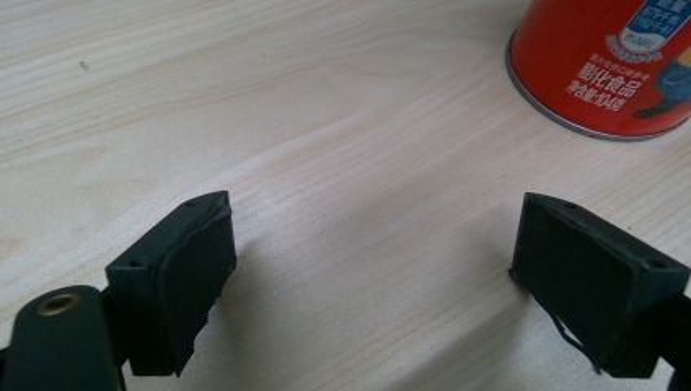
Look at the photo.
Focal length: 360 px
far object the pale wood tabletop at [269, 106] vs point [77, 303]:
pale wood tabletop at [269, 106]
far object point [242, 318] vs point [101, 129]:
point [101, 129]
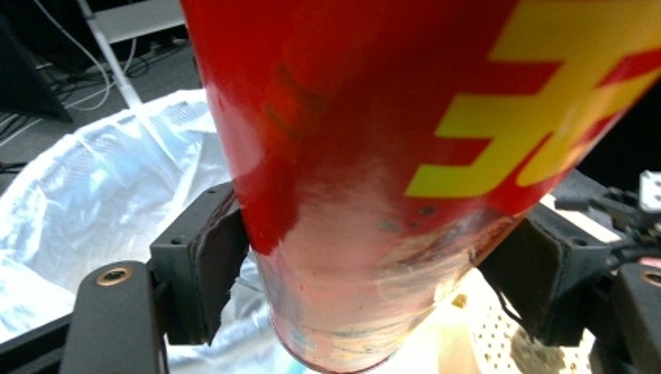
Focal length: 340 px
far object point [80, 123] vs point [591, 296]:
point [80, 123]
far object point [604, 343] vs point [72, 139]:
point [72, 139]
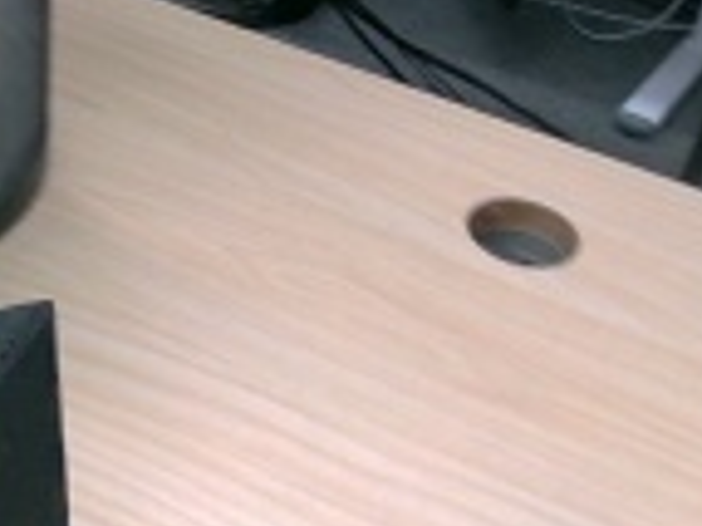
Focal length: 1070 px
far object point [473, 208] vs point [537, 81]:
point [537, 81]
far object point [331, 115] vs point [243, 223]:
point [331, 115]
